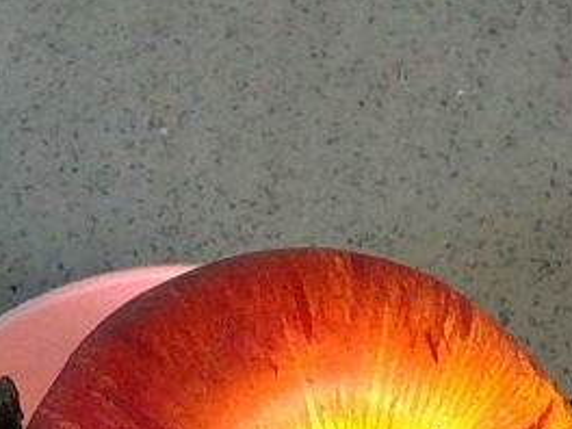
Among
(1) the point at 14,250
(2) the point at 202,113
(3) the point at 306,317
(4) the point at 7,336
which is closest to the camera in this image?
(3) the point at 306,317

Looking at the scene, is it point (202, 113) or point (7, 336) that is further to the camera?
point (202, 113)

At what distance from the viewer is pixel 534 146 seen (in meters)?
0.281

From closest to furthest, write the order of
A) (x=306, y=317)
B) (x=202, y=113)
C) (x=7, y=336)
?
(x=306, y=317)
(x=7, y=336)
(x=202, y=113)

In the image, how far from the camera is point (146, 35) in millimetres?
289

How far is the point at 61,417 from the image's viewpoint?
84mm

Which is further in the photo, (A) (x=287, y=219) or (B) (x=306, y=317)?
(A) (x=287, y=219)

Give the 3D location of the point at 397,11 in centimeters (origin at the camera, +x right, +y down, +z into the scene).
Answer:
(3.8, -7.0, 30.4)

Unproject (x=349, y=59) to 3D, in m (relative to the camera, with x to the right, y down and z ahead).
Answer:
(0.021, -0.052, 0.291)

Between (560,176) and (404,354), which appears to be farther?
(560,176)

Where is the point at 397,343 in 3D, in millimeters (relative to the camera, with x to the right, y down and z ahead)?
(11, 13, 86)

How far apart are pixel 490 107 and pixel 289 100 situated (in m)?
0.065

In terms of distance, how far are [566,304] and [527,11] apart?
11.1cm

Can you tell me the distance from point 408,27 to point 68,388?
23.9cm

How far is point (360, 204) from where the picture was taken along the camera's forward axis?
264mm

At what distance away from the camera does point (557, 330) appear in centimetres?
25.1

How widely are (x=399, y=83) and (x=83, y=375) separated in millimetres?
219

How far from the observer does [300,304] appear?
0.286 ft

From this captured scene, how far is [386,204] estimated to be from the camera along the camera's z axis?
26.4 cm

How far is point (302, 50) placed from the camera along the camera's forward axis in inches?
11.50

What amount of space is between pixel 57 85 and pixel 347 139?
0.311 feet

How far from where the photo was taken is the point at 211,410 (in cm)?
8.1
